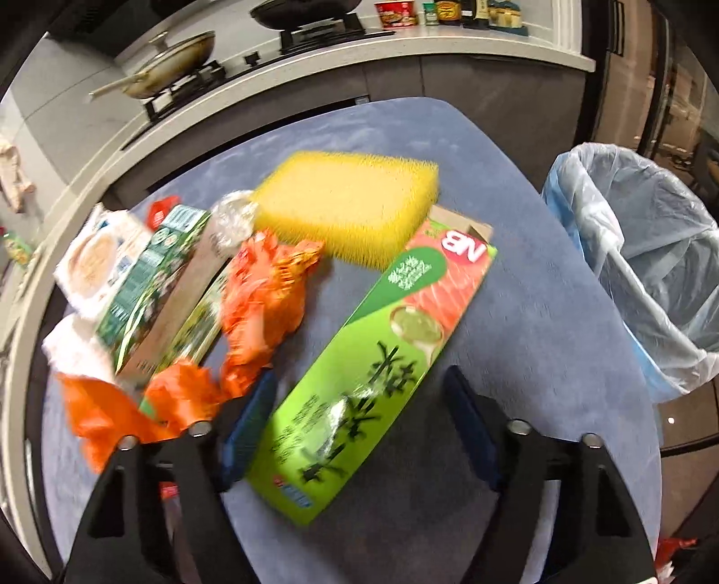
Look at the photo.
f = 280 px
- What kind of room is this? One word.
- Kitchen
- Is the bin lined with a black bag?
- No, the liner is whitish and translucent.
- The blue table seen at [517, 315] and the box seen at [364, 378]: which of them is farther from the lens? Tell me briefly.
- I think the blue table.
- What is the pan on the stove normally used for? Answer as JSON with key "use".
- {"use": "cooking food"}
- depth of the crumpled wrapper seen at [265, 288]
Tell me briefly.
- Roughly 4.7 inches.
